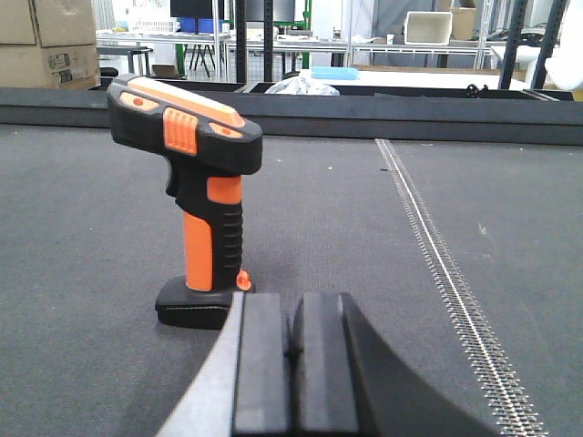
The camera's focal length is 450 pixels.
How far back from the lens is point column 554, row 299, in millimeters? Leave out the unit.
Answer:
403
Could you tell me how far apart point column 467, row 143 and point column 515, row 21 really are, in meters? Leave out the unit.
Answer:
1.196
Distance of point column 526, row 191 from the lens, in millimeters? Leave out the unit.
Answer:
650
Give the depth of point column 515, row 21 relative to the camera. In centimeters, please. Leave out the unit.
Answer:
178.5
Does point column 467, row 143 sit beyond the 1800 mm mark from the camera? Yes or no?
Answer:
no
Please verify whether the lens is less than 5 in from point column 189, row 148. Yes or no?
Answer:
no
